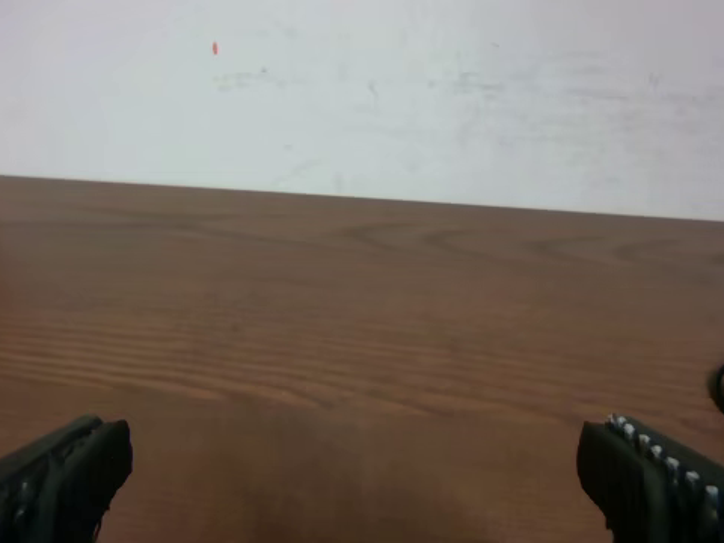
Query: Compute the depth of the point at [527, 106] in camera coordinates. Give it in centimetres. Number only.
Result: 55.4
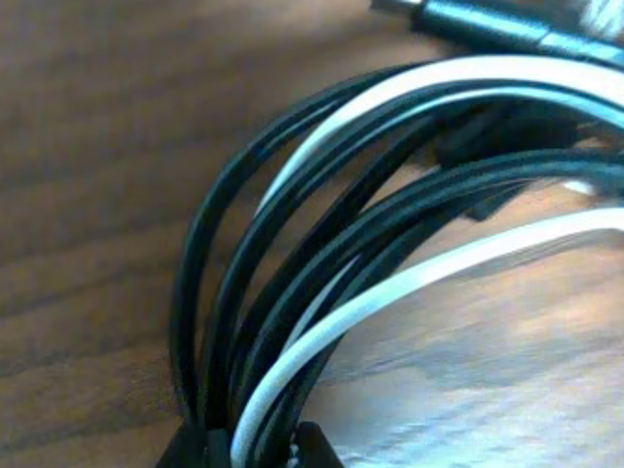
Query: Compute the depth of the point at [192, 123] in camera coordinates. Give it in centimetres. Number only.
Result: 11.0
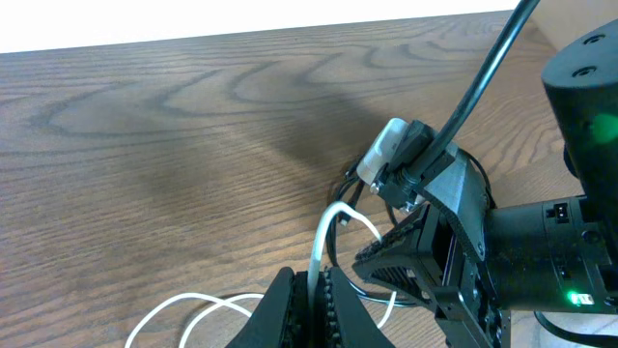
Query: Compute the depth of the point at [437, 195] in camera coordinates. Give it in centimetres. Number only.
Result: 15.5
